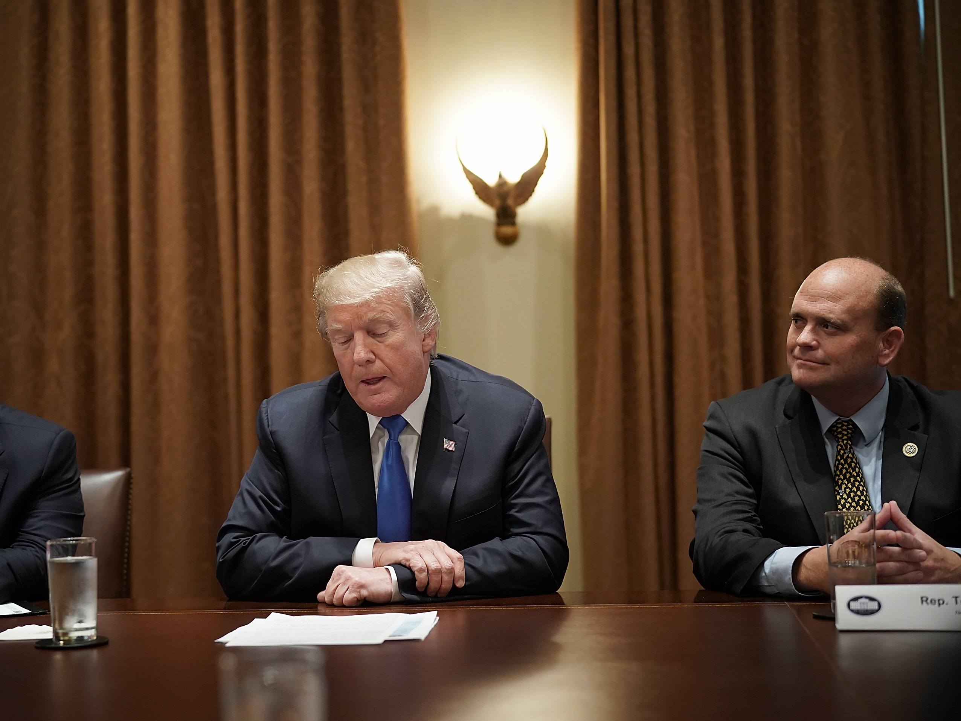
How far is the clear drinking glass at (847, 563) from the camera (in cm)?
162.1
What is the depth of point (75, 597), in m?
1.579
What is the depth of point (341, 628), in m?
1.628
